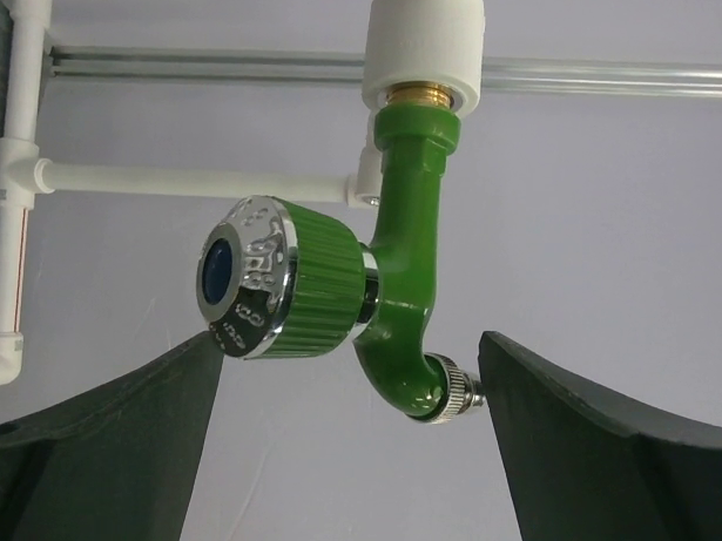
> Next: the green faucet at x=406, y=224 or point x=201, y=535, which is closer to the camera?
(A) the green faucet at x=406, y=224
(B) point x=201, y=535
(A)
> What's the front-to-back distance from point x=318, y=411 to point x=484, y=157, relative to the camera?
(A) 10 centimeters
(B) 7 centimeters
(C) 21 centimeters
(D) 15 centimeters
(B)
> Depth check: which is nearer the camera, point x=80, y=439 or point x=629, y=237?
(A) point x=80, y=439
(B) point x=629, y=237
(A)
